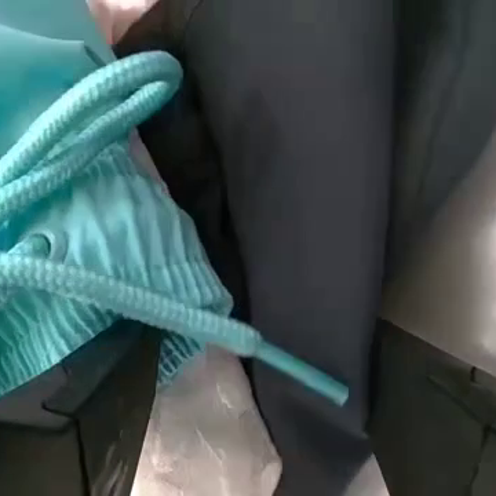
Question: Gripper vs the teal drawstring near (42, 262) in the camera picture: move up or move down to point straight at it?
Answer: Shift up.

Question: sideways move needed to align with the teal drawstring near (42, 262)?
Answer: Roughly 4.2cm left.

